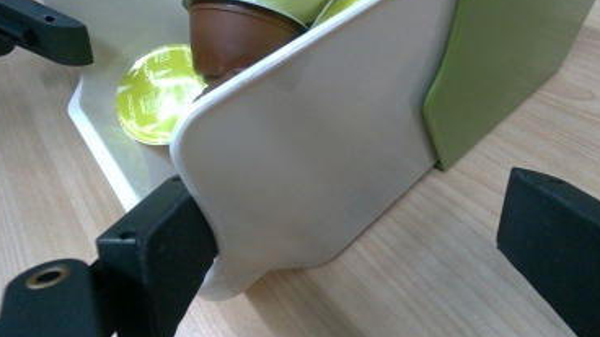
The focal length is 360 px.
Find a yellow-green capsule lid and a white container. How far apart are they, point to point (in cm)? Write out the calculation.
Yellow-green capsule lid: pixel (160, 87), depth ≈ 16.0 cm
White container: pixel (302, 148), depth ≈ 8.7 cm
Difference in the image plane ≈ 7.6 cm
Depth difference = 16.0 - 8.7 = 7.3 cm
Total distance = sqrt(difference in the image plane^2 + depth difference^2) = sqrt(7.6^2 + 7.3^2) = 10.5 cm
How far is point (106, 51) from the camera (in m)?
0.169
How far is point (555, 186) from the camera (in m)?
0.081
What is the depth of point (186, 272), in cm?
7.4
